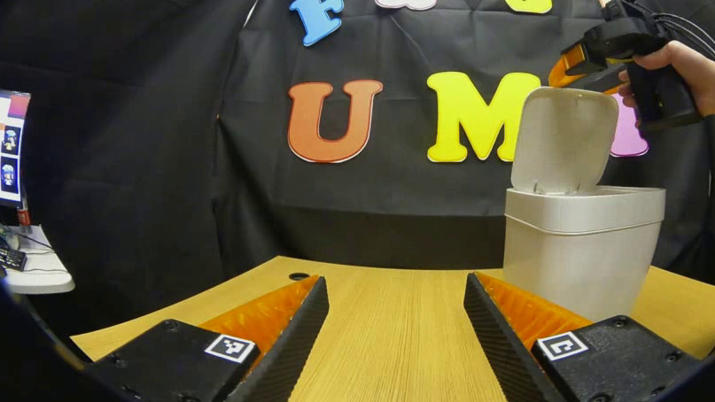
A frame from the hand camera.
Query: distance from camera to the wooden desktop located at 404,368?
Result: Estimated at 33.2 cm.
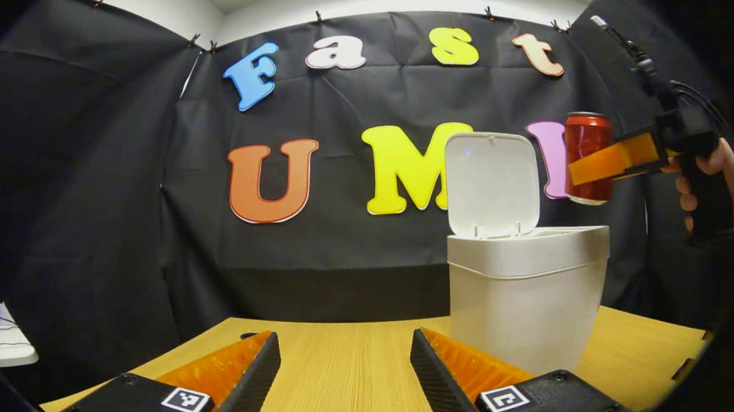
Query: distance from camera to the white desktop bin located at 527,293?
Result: Estimated at 23.0 cm.
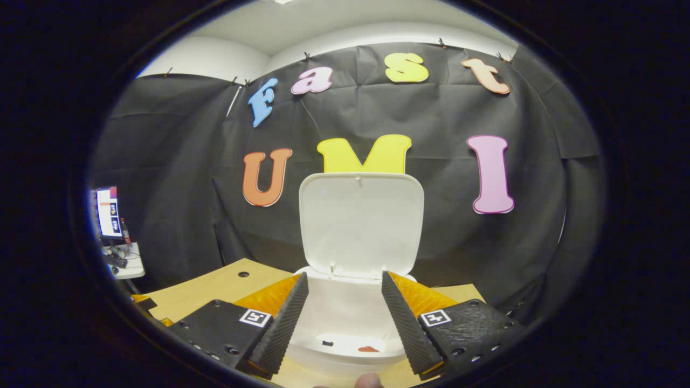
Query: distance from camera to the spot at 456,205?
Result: Estimated at 47.3 cm.
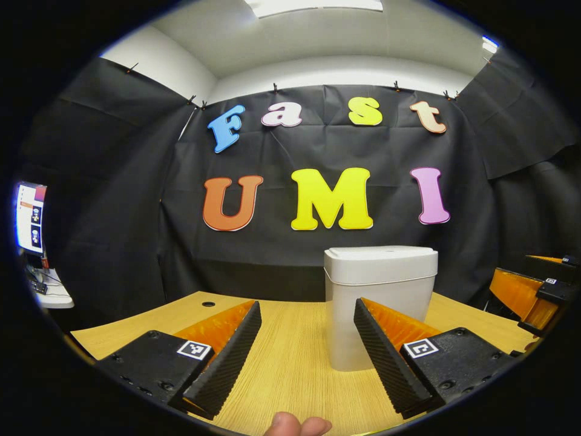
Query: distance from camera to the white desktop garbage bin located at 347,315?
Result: Estimated at 25.8 cm.
